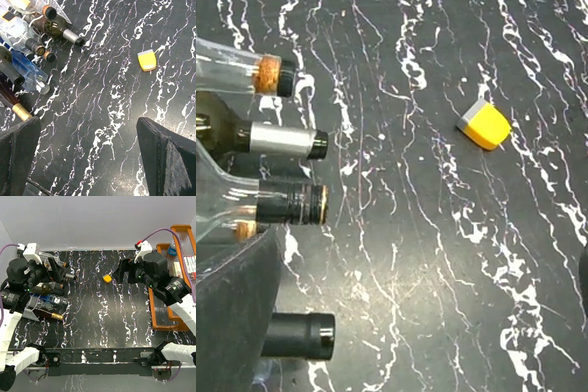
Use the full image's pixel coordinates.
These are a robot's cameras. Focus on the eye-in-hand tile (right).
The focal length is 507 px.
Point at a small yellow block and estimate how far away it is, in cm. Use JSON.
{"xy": [487, 124], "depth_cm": 57.6}
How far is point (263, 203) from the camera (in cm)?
32.9
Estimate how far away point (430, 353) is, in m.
0.479
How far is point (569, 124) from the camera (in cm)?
64.3
